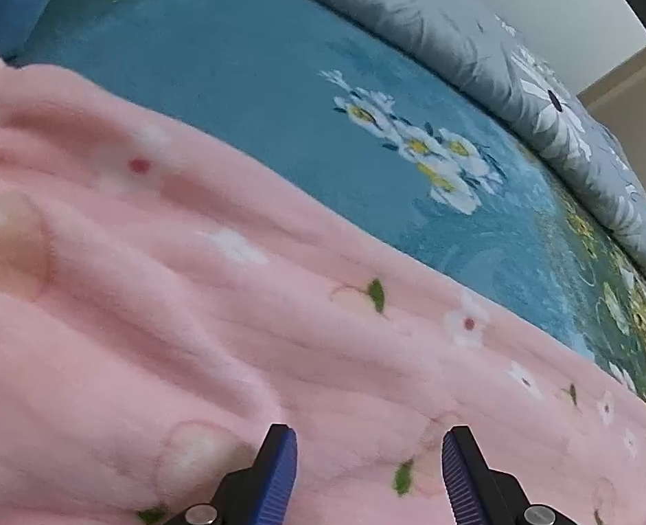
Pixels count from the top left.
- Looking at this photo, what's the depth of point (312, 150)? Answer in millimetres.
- Approx. 293 millimetres.
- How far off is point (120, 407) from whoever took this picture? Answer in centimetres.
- Approx. 10.0 centimetres.
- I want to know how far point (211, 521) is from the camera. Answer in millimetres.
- Approx. 70 millimetres.
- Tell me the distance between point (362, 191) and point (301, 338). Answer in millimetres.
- Approx. 172 millimetres.
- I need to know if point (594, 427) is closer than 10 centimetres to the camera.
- No.
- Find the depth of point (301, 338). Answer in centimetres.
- Approx. 15.1 centimetres.
